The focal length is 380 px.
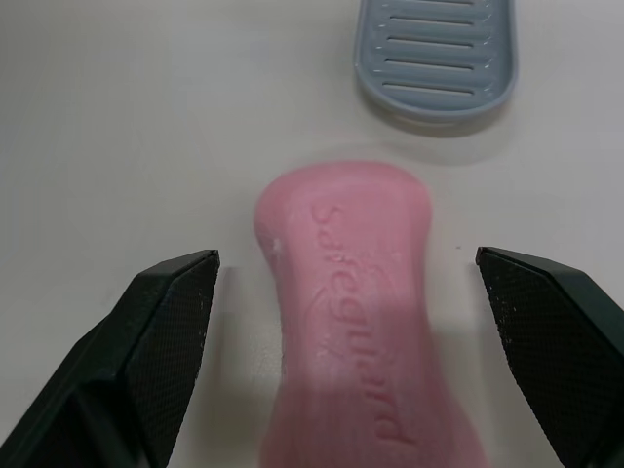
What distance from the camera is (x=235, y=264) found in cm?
11.1

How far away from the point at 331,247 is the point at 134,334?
0.045 metres

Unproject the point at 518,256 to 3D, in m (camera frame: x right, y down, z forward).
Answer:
(0.046, 0.005, 0.087)

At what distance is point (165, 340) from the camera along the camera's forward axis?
0.221ft

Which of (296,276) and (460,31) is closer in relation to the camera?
(296,276)

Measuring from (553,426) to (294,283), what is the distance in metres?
0.057

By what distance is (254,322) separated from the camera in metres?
0.105

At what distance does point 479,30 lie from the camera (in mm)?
139

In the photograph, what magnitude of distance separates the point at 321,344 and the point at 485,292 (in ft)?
0.177

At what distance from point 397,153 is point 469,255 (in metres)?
0.043

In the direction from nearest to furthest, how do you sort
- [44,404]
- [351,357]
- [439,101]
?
[44,404] < [351,357] < [439,101]

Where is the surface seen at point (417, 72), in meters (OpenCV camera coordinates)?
(0.035, -0.057, 0.133)

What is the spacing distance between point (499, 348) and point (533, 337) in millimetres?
26

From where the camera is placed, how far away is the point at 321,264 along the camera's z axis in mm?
87

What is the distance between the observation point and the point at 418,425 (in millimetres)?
73

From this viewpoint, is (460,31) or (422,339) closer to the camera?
(422,339)

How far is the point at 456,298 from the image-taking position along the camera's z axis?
0.349 ft

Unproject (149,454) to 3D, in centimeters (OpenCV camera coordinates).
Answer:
(-2.8, 3.7, 6.4)

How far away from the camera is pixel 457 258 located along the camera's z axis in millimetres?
112

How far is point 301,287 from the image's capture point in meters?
0.086

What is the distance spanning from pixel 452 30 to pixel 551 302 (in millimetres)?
112

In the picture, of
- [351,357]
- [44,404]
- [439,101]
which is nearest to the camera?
[44,404]

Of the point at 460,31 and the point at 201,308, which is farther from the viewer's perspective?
the point at 460,31
